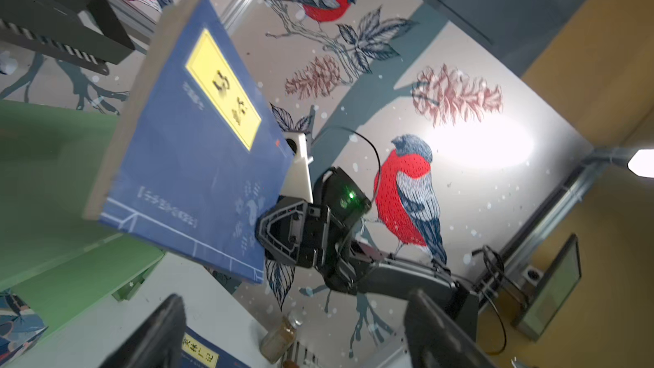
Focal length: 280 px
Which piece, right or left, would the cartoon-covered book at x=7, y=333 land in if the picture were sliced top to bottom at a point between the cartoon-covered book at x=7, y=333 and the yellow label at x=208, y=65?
left
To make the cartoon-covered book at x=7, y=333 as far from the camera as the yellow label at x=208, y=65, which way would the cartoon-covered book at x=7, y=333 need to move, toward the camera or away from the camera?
toward the camera
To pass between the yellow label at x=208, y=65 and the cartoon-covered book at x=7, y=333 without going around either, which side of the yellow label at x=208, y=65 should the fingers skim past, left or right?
left
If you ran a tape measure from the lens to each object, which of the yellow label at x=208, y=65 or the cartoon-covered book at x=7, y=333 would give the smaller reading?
the yellow label
